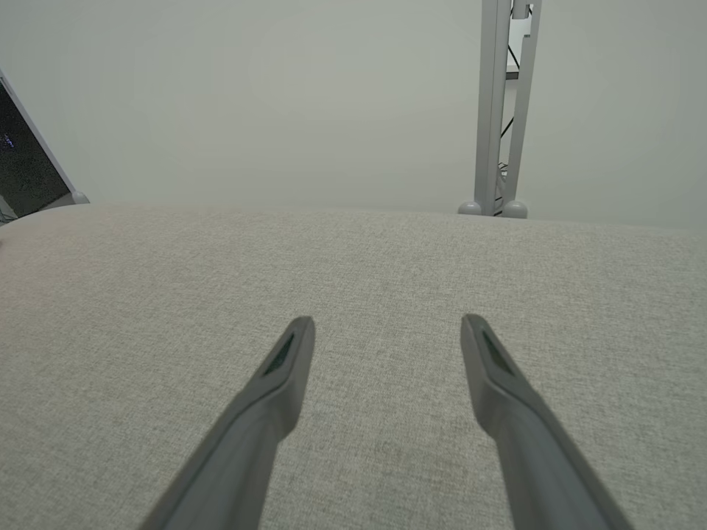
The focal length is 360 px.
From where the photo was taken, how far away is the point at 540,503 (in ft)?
0.178

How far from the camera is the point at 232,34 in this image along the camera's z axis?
0.600 metres

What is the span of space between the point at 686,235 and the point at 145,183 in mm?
957

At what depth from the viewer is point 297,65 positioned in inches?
23.18

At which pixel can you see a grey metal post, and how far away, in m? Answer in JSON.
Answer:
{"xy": [494, 111], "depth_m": 0.526}

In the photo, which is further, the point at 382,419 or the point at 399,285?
the point at 399,285

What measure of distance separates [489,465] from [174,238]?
0.332m

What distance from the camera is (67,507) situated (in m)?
0.154

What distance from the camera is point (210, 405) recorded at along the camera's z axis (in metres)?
0.184

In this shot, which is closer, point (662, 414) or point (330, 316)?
point (662, 414)

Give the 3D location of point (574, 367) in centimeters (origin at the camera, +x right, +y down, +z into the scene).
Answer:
(10.9, 5.0, 16.7)

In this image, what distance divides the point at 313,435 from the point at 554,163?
1.779 feet

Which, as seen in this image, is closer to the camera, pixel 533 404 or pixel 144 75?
pixel 533 404

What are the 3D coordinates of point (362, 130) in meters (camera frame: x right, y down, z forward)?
(0.016, -0.217, 0.610)

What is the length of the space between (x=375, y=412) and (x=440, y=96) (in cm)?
50.0

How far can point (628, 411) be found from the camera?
14.4 cm

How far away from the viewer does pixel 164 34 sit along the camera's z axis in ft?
2.100

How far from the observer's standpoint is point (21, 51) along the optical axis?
2.513ft
